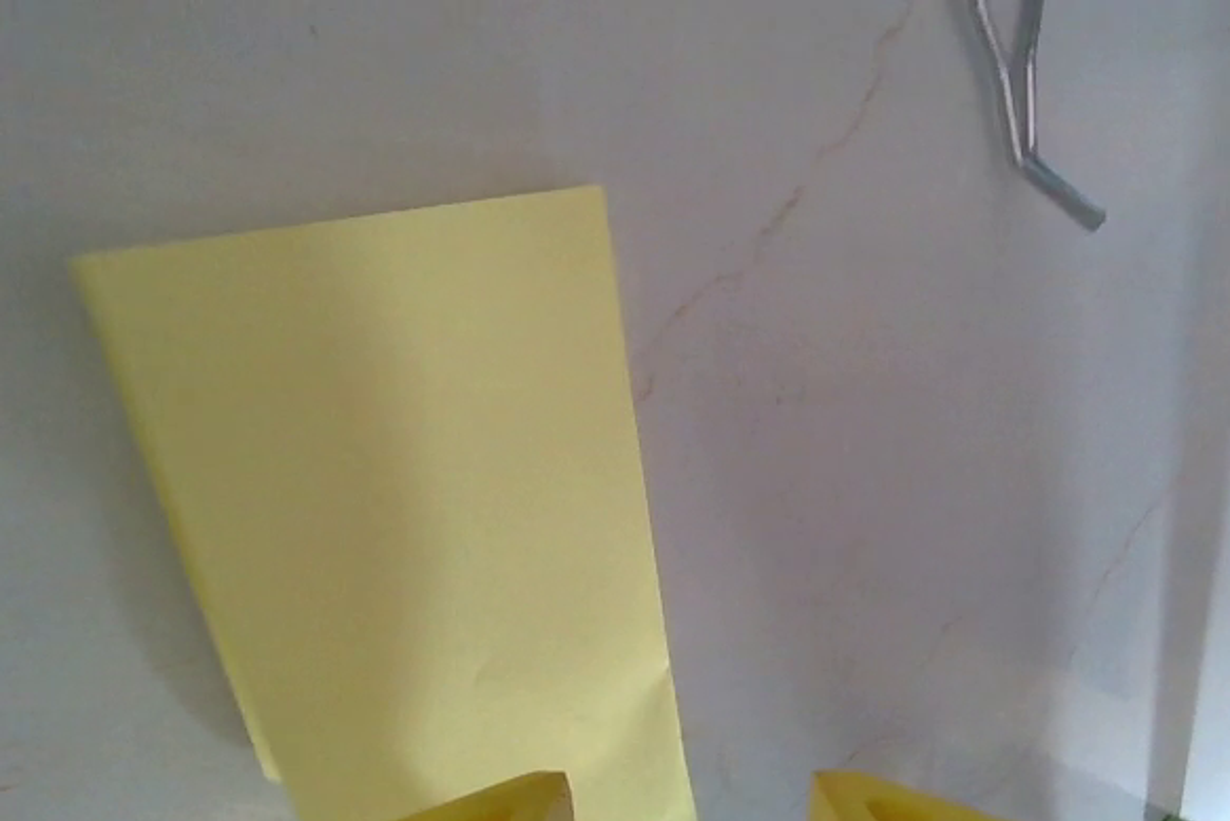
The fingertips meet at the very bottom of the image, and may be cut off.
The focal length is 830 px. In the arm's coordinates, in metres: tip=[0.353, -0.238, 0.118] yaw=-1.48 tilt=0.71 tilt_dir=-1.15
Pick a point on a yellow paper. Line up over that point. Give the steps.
Yellow paper: at (382, 410)
Where the gripper would land: (378, 592)
Gap right in the picture ≈ 0.004 m
Gap up in the picture ≈ 0.037 m
Picture right, in the arm's axes = (cos(yaw), sin(yaw)) = (cos(-1.48), sin(-1.48)) = (0.091, -0.996)
Picture up, in the arm's axes = (-sin(yaw), cos(yaw)) = (0.996, 0.091)
Move = gap right * picture right + gap up * picture up = 0.004 * (0.091, -0.996) + 0.037 * (0.996, 0.091) = (0.037, -0.001) m
New position = tip + move = (0.353, -0.238) + (0.037, -0.001) = (0.390, -0.239) m
Distance to move = sqrt(0.037^2 + (-0.001)^2) = 0.037 m
Already lined up (within 0.02 m)? 0.037 >= 0.02, so no
